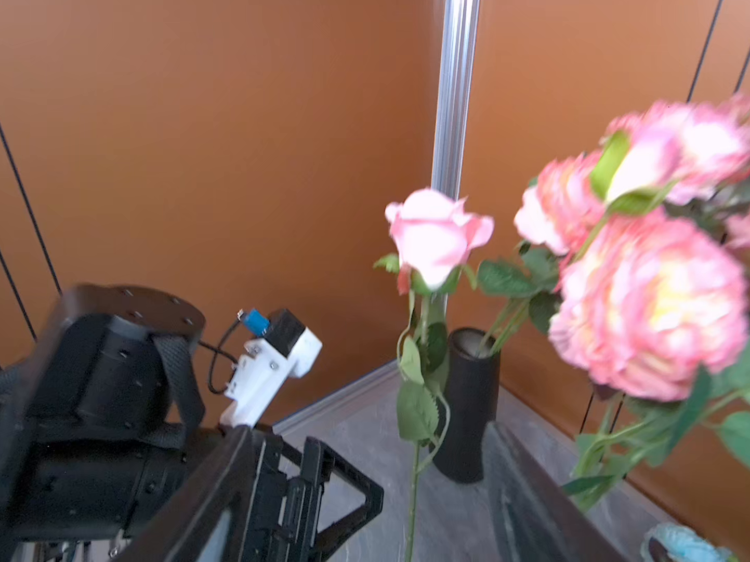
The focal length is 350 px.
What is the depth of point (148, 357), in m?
0.174
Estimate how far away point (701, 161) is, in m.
0.207
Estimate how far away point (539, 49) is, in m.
0.530
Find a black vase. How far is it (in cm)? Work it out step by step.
Position in the image: (474, 374)
Endpoints: (448, 403), (495, 409)
Apparent size = √((495 - 448)² + (409 - 403)²) = 47 px
Real size ≈ 6.5 cm
Distance from the camera = focal length · real size / apparent size = 350 · 6.5 / 47 = 48.4 cm
